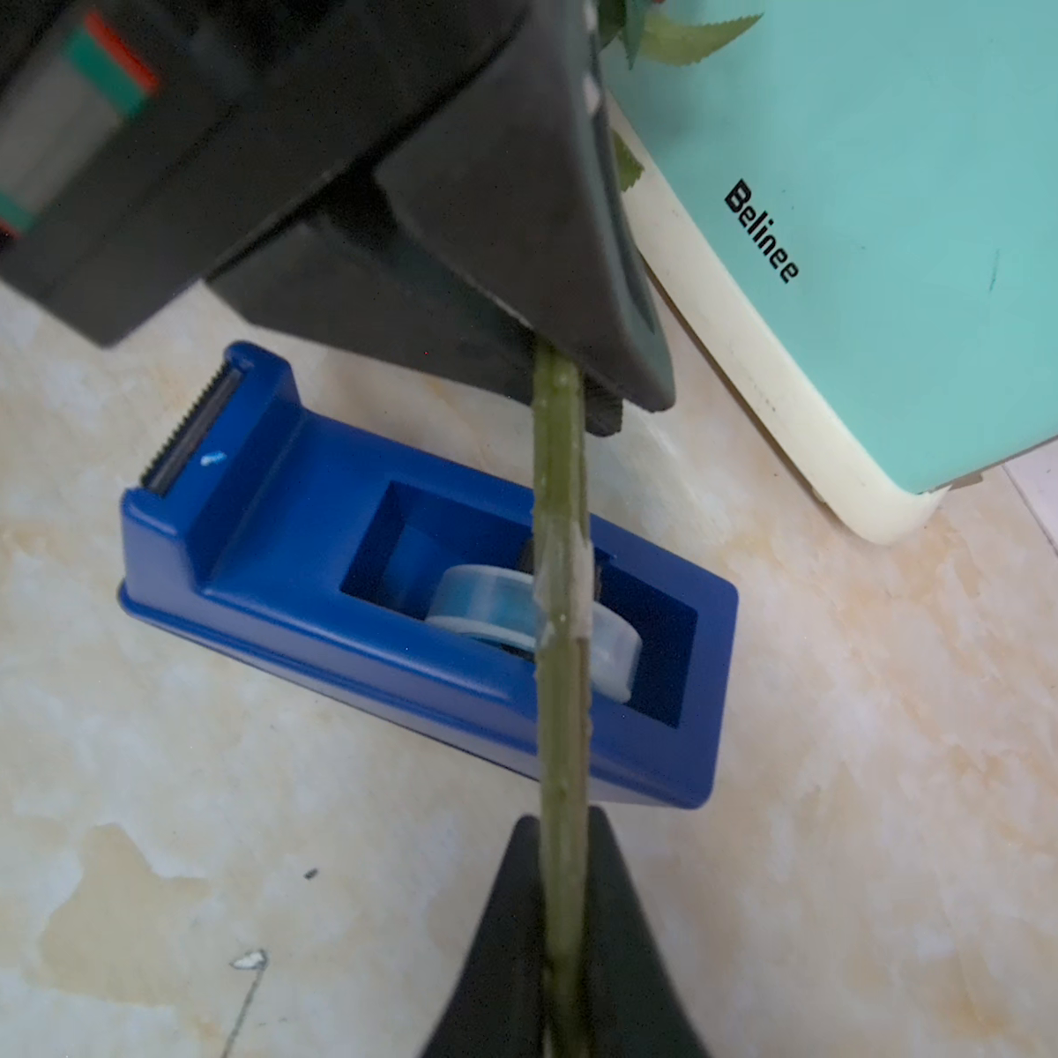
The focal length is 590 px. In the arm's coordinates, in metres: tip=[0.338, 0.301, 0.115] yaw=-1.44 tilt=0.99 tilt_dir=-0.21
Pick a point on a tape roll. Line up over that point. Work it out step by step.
Tape roll: at (485, 607)
Spot straight below the gripper: (411, 828)
Offset right in the image ≈ -0.005 m (measured in the arm's xy plane; from this camera angle, the point appears right of the landing spot)
Offset up in the image ≈ 0.044 m
Image right, in the arm's axes = (cos(yaw), sin(yaw)) = (cos(-1.44), sin(-1.44)) = (0.130, -0.991)
Image up, in the arm's axes = (-sin(yaw), cos(yaw)) = (0.991, 0.130)
Move = offset right × image right + offset up × image up = -0.005 × (0.130, -0.991) + 0.044 × (0.991, 0.130) = (0.043, 0.011) m
Target = tip + move = (0.338, 0.301) + (0.043, 0.011) = (0.381, 0.312) m
Length of the move = √(0.043² + 0.011²) = 0.044 m
Lined up before the move (within 0.02 m)? 0.044 ≥ 0.02, so no
